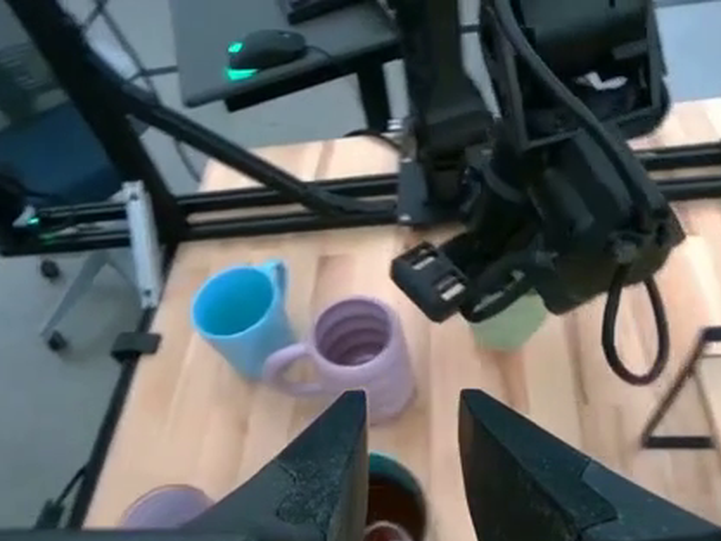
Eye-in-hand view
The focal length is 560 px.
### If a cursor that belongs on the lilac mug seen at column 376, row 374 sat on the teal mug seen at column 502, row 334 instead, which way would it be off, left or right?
Right

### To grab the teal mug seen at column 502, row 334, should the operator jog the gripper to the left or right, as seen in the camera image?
Right

